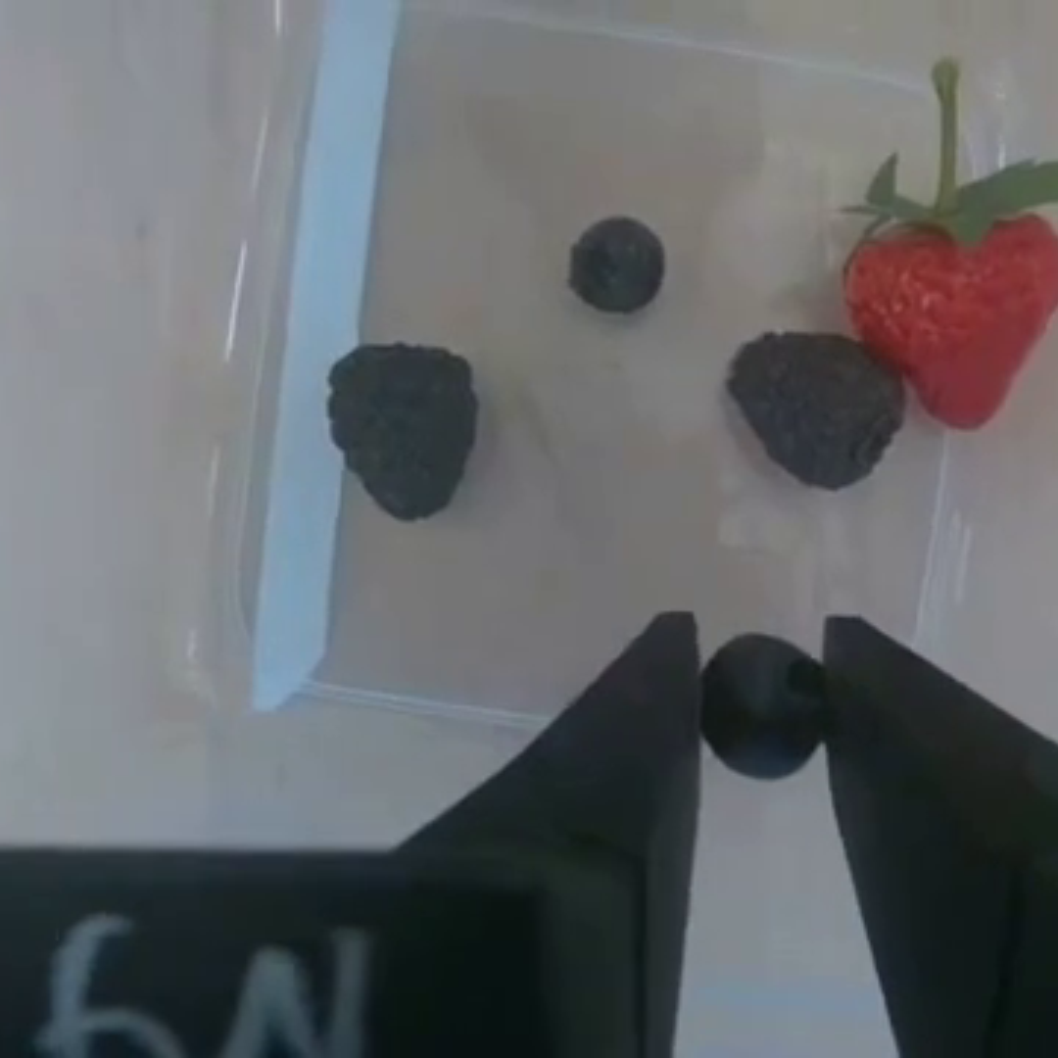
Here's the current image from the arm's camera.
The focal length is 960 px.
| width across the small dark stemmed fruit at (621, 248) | 1.4 centimeters |
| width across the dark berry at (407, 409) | 2.0 centimeters |
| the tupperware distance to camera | 15.3 centimeters |
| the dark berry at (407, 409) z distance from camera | 13.6 centimeters |
